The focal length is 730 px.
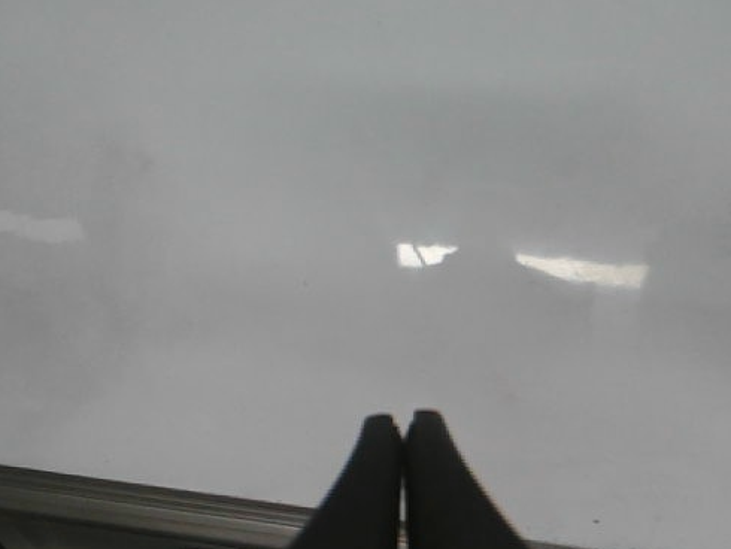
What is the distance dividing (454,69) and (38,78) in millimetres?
166

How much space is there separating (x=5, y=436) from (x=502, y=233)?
225 millimetres

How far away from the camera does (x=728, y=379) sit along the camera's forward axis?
0.269m

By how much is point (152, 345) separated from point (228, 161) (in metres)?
0.082

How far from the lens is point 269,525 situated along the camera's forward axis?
11.88 inches

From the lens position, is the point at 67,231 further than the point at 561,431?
Yes

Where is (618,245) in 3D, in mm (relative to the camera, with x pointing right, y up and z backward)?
(95, 11, -271)

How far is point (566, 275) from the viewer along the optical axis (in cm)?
27.5

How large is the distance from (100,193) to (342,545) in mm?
256

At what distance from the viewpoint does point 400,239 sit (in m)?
0.284

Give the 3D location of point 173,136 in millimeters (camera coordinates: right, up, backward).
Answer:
(-76, 55, -295)

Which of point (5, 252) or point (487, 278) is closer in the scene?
point (487, 278)

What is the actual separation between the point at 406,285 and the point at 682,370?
0.109 meters

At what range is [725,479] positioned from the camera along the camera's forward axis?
273 mm

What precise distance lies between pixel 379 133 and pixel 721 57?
0.127 metres

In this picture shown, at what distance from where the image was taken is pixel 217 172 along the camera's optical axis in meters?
0.294

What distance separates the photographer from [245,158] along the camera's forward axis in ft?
0.955

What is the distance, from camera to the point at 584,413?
279mm

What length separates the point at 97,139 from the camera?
0.300 m

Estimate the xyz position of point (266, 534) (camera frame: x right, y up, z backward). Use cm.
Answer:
(-4.0, -10.5, -30.1)

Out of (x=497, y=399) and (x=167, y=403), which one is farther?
(x=167, y=403)
